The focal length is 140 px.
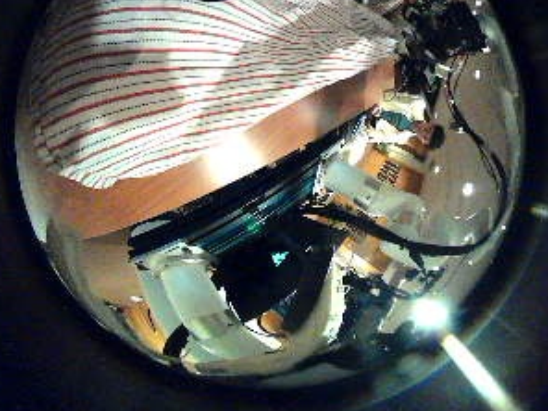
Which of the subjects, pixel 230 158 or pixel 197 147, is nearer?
pixel 197 147

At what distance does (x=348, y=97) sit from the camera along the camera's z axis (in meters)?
0.16

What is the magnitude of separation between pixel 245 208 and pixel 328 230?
11.44 inches

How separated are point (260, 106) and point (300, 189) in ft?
1.03

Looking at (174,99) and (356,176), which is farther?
(356,176)

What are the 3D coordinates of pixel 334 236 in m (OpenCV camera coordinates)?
(0.172, 0.101, 0.423)

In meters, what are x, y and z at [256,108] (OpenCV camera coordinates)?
(-0.013, -0.066, 0.081)

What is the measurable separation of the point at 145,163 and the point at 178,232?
0.20 metres

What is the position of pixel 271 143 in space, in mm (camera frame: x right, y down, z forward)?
(-2, -55, 119)

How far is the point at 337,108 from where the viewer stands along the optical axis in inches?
6.05

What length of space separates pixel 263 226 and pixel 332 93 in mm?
333

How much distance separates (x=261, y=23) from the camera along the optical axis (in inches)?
1.19

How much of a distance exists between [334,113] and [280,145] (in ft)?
0.34

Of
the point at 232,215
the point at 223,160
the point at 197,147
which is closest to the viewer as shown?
the point at 197,147

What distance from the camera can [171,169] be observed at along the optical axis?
0.259 ft

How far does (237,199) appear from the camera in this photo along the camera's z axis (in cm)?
26.3

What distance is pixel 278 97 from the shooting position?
8.4cm

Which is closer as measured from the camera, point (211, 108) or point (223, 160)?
point (211, 108)

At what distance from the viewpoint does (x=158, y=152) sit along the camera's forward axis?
0.206 feet

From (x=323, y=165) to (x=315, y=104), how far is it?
0.26 m

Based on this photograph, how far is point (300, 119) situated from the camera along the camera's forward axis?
0.12 metres

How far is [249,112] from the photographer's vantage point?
8.0 centimetres

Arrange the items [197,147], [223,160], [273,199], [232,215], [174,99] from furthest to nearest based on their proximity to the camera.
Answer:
1. [273,199]
2. [232,215]
3. [223,160]
4. [197,147]
5. [174,99]
